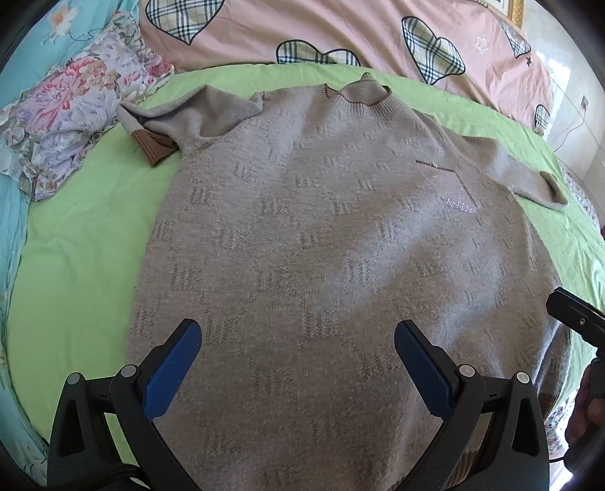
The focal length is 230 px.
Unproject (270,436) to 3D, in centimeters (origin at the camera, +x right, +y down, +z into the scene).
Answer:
(-1.5, 10.2, 9.9)

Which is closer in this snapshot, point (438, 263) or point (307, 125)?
point (438, 263)

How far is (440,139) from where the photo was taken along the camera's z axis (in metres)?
0.301

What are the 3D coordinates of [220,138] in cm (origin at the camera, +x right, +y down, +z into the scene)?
(-7.9, -11.6, 20.7)

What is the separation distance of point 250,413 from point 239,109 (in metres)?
0.291

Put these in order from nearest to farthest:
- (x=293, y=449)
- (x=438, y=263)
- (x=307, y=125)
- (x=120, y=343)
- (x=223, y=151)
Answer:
(x=293, y=449) < (x=120, y=343) < (x=438, y=263) < (x=223, y=151) < (x=307, y=125)

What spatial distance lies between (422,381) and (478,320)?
0.395 feet

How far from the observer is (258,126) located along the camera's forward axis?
226 millimetres

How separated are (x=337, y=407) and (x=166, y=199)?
0.204m

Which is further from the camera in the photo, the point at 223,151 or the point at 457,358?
the point at 223,151

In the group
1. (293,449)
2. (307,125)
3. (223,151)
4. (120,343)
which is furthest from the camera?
(307,125)

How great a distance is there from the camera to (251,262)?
16.6cm

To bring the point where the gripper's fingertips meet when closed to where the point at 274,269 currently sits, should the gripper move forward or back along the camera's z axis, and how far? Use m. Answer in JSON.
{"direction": "forward", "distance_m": 0.031}

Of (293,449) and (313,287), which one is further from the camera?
(313,287)

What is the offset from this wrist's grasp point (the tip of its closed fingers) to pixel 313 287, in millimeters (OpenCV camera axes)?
(10, -13, 19)

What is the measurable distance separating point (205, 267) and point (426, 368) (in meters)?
0.150

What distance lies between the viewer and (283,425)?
10.3 centimetres

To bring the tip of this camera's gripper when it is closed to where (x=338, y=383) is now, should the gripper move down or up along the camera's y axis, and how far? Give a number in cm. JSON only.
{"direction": "down", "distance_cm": 3.8}

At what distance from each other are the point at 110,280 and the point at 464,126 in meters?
0.632

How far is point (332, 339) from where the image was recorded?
13.1 centimetres

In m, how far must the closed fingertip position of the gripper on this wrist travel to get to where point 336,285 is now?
0.035

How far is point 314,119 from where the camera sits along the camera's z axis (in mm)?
280

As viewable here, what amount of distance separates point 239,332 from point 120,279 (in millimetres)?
112

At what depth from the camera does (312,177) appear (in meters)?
0.220

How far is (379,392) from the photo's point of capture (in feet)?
0.354

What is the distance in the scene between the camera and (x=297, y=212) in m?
0.195

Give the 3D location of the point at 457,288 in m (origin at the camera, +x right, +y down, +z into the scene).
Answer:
(0.127, 0.028, 0.153)
